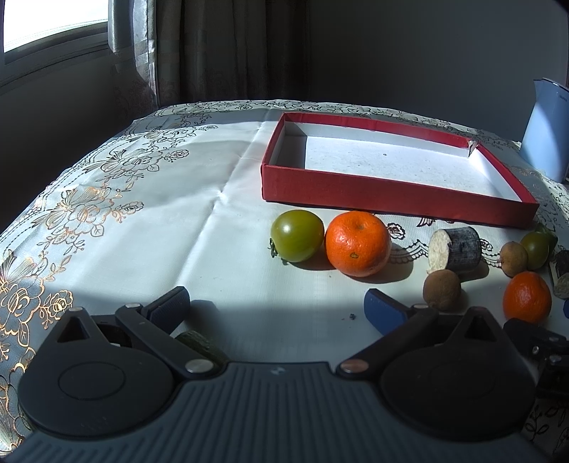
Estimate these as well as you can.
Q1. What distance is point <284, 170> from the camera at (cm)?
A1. 20.9 centimeters

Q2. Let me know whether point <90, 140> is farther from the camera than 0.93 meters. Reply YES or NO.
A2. NO

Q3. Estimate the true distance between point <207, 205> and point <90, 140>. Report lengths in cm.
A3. 62.5 centimeters

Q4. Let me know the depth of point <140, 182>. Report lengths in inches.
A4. 10.5 inches

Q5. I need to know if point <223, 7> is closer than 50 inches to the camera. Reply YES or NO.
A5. YES

